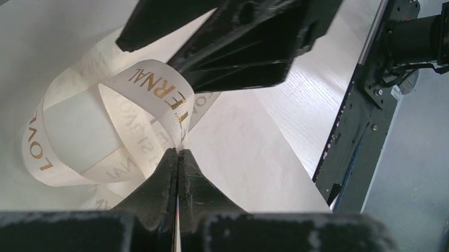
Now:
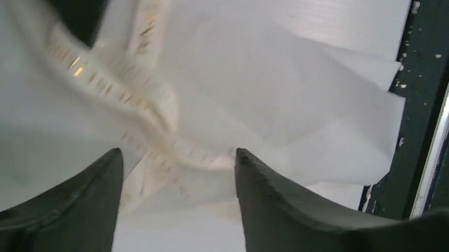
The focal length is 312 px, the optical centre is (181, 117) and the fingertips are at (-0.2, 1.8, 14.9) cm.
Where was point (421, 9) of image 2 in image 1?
[326, 158]
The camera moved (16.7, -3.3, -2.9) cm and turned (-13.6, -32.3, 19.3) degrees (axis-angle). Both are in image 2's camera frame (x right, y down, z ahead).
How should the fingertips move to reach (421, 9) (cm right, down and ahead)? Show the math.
Match in image 1: (326, 158)
Lens distortion: small
Without the rotation = (326, 158) rotated by (13.6, 32.3, -19.3) degrees = (666, -47)
Shift in x = 666 - 421 = 245 px
Pixels from centre = 666 - 181 = 485 px
Depth = (focal length * move right - pixels from centre * move ahead) / shift = (312 * 16.7 - 485 * (-2.9)) / 245 = (5210.4 - (-1406.5)) / 245 = 6616.9 / 245 = 27.0 cm
Right of the camera ≈ 21.0 cm
Down from the camera ≈ -9.5 cm
Offset = (right, down, depth) - fingertips = (21.0, -9.5, 27.0) - (-0.2, 1.8, 14.9) = (21.2, -11.3, 12.1) cm
If I closed now, would that point be between the fingertips? no
